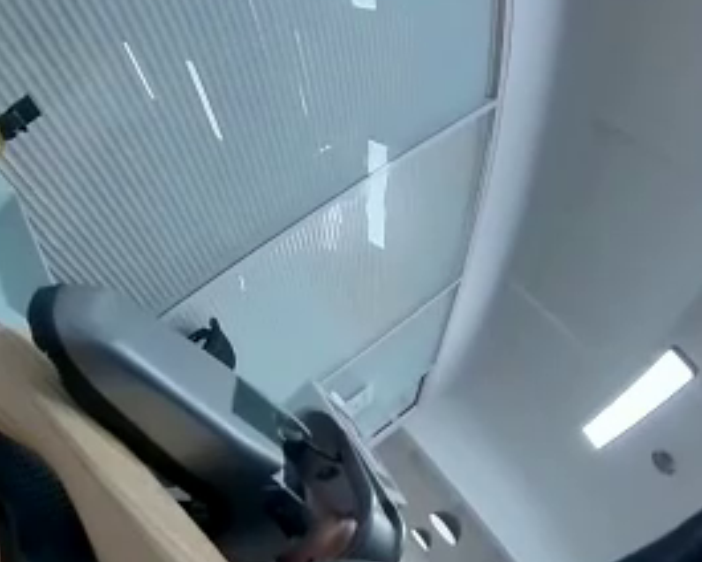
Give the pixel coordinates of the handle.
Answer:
(152,539)

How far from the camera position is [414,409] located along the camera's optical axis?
14.144 ft

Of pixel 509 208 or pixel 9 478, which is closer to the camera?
pixel 9 478

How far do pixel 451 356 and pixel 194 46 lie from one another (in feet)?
10.608

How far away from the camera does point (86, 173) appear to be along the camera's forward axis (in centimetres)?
73.7

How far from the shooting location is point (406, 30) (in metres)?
1.153

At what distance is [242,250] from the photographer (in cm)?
118.7

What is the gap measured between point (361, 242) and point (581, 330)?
201.7 centimetres

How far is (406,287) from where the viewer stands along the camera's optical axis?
212.2 centimetres

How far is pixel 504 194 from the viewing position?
2272 millimetres

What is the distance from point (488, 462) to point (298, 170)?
4.088 m

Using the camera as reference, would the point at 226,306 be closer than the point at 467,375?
Yes

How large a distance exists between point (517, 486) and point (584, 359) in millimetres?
1934

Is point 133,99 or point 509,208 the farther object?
point 509,208

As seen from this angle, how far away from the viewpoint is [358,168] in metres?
1.341

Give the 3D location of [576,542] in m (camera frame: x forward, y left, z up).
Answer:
(3.552, -2.500, -2.469)

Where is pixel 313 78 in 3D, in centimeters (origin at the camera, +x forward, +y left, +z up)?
(103.1, 7.3, 52.4)

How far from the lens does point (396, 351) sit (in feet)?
8.529
